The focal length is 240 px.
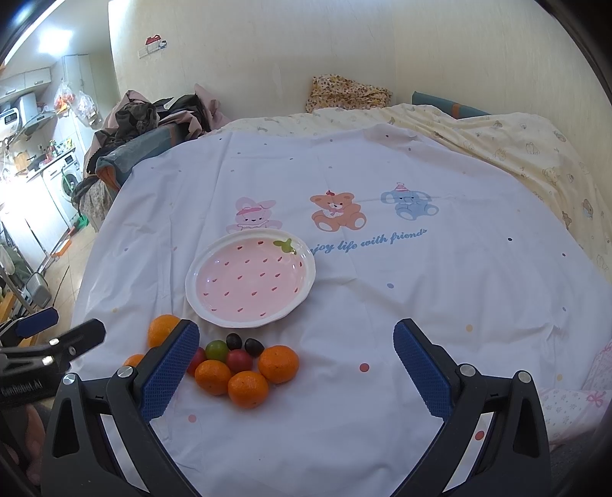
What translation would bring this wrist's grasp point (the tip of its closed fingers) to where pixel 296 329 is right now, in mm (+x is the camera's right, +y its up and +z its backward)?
(-2, -57, -154)

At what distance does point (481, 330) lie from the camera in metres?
0.230

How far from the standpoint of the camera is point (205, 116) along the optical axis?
3.705 feet

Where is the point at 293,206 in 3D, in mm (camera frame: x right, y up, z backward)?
(-6, 99, -484)

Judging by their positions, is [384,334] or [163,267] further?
[163,267]

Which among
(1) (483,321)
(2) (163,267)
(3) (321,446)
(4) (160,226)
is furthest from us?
(4) (160,226)

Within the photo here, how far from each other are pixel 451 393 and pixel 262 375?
0.692 ft

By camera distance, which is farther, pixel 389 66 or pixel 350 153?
pixel 389 66

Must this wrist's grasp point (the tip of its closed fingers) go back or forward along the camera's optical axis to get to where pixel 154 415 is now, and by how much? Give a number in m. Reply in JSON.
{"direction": "back", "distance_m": 0.071}

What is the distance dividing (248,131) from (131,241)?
2.157 feet

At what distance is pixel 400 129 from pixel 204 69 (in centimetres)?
132.6

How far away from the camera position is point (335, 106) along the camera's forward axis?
1394 millimetres

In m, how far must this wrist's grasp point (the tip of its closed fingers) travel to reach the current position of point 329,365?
0.144

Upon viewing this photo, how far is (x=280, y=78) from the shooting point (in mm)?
1272

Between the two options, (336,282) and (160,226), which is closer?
(336,282)

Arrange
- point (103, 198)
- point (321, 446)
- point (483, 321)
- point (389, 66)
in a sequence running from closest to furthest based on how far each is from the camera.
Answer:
1. point (321, 446)
2. point (483, 321)
3. point (103, 198)
4. point (389, 66)

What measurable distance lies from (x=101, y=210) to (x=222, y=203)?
577 mm

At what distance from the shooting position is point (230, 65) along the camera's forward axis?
1148 millimetres

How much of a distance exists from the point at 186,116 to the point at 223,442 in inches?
42.98

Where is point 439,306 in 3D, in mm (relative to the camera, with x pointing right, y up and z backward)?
(194, -71, -273)

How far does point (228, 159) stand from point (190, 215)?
10.47 inches

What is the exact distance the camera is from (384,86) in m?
1.374

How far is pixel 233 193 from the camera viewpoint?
53.9cm

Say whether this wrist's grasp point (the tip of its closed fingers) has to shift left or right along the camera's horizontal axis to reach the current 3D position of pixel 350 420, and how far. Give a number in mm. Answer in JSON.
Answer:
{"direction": "right", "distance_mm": 51}

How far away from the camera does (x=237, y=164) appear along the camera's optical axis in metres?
0.634

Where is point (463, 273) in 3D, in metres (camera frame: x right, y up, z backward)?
(0.259, -0.030, -0.301)

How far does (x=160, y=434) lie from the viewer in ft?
0.554
